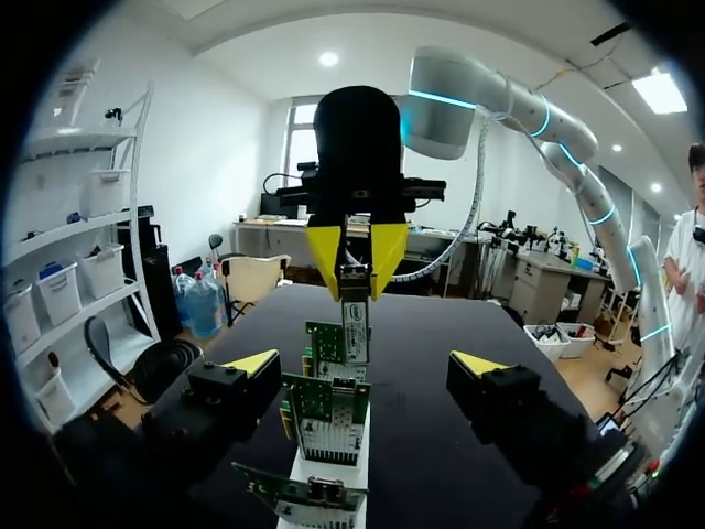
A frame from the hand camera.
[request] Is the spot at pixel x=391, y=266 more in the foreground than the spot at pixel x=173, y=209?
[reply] yes
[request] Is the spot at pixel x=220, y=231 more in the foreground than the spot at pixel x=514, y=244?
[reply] no
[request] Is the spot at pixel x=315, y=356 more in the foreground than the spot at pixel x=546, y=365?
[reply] yes
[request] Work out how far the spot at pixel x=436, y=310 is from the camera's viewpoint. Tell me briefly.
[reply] The camera sees the spot at pixel x=436, y=310 at a depth of 59.2 cm.
